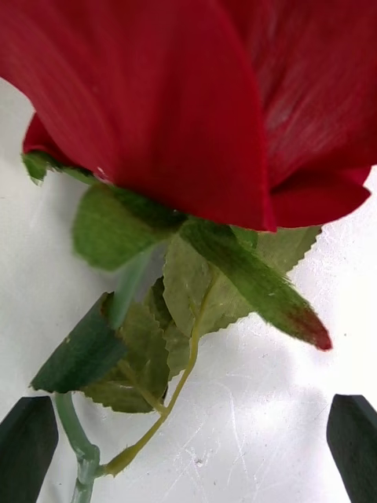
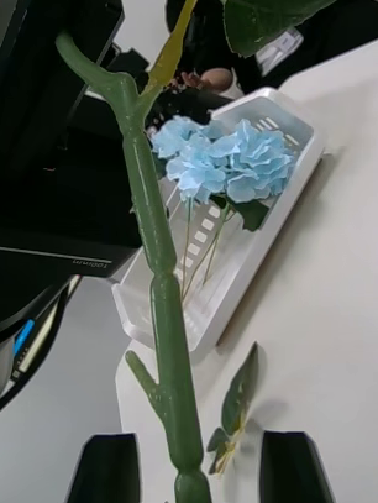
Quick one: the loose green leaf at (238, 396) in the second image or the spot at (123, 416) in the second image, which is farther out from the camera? the spot at (123, 416) in the second image
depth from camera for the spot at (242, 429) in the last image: 51.0 cm
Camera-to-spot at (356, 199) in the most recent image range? 52.9 cm
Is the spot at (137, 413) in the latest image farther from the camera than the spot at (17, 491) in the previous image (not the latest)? yes
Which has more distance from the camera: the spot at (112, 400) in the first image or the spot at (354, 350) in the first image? the spot at (354, 350) in the first image
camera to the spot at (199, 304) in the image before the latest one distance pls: 9.5 cm
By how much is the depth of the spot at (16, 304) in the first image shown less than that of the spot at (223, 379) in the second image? 50.1 cm
